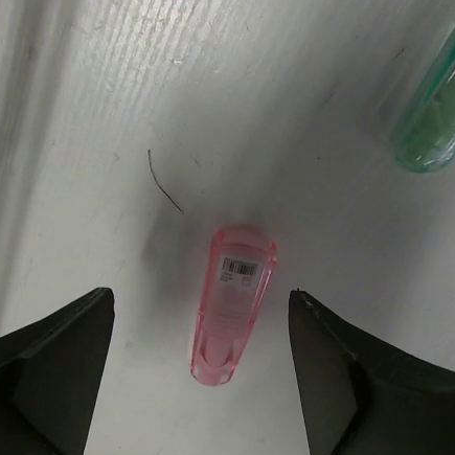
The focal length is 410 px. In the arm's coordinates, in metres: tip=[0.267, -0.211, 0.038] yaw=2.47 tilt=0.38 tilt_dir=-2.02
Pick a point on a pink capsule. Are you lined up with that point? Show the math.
Pink capsule: at (232, 305)
Where the gripper would land: (205, 269)
Offset right in the image ≈ 0.011 m
Offset up in the image ≈ -0.014 m
Image right, in the arm's axes = (cos(yaw), sin(yaw)) = (cos(2.47), sin(2.47)) = (-0.783, 0.622)
Image up, in the arm's axes = (-sin(yaw), cos(yaw)) = (-0.622, -0.783)
Move = offset right × image right + offset up × image up = 0.011 × (-0.783, 0.622) + (-0.014) × (-0.622, -0.783) = (0.000, 0.018) m
Goal = tip + move = (0.267, -0.211) + (0.000, 0.018) = (0.267, -0.193) m
Length of the move = √(0.000² + 0.018²) = 0.018 m
Lined up (within 0.02 m)? 0.018 < 0.02, so yes
